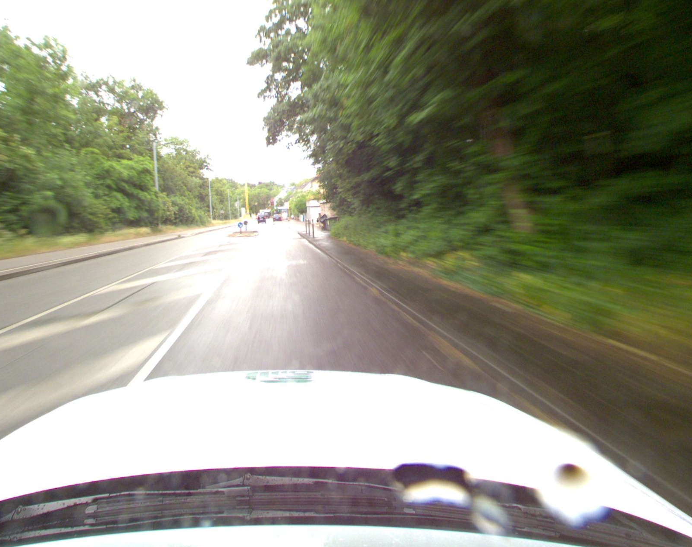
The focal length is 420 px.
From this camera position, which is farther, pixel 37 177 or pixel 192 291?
pixel 37 177

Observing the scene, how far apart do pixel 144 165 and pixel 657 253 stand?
111 feet

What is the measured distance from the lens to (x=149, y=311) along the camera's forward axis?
21.0 feet

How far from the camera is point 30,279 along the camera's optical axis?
9.66 m

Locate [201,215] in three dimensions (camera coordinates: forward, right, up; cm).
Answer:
(5907, -2153, 834)

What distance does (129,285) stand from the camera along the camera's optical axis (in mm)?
8657

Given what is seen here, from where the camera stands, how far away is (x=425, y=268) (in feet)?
32.1

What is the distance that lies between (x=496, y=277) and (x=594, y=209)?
1.76m

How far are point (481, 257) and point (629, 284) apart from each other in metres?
2.98

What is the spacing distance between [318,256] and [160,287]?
7.29 metres

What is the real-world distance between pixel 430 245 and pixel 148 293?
6.23 meters

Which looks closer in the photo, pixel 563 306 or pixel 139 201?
pixel 563 306

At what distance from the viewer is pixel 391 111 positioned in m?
8.80

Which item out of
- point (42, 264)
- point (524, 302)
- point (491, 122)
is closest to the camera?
point (524, 302)

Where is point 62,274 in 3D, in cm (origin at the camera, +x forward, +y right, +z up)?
(1060, -788, -9)

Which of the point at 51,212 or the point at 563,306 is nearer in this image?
the point at 563,306

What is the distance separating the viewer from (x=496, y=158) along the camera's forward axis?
24.1ft

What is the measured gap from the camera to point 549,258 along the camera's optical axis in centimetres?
659

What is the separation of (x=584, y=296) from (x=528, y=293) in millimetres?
1024

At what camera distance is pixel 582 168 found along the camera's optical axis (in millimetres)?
7666

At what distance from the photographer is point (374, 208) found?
17.5m

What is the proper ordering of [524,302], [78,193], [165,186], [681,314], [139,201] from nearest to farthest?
1. [681,314]
2. [524,302]
3. [78,193]
4. [139,201]
5. [165,186]

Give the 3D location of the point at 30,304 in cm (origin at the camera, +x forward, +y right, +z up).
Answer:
(682, -567, -60)
